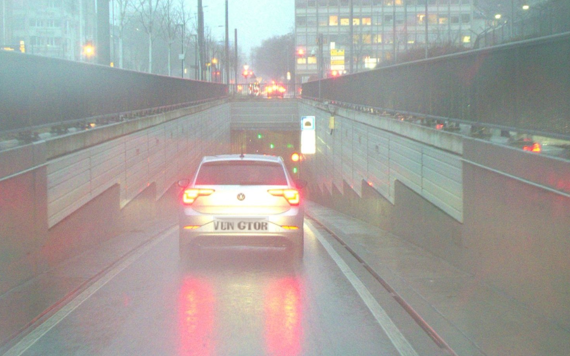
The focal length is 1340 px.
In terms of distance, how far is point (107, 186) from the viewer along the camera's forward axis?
20.4 m

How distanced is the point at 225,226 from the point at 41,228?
327 centimetres

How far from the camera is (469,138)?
632 inches

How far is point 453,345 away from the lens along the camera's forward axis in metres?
10.1

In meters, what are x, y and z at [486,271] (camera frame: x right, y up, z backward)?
(2.24, -1.03, -14.94)

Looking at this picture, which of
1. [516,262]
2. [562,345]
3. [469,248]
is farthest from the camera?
[469,248]

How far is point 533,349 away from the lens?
9832 millimetres

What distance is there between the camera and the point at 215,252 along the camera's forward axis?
56.3 feet

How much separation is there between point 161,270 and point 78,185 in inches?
62.1

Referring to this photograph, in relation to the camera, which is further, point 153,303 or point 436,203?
point 436,203

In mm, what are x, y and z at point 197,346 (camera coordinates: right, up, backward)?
(-1107, -2122, -17003)

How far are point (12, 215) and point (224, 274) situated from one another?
4.56 metres

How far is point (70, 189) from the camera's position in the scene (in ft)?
54.3

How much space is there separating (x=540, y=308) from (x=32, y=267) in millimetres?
5360

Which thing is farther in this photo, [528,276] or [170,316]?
[170,316]

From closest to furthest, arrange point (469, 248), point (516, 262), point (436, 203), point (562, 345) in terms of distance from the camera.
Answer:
point (562, 345) → point (516, 262) → point (469, 248) → point (436, 203)

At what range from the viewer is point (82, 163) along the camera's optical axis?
17932 mm

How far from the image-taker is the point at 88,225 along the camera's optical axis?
18.0 meters

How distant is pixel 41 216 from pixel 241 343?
3695 mm

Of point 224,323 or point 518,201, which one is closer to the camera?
point 518,201

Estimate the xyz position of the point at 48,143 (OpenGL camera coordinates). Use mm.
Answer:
(-2793, 409, -15766)

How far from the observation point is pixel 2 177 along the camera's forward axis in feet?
40.7

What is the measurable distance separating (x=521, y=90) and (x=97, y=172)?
288 inches
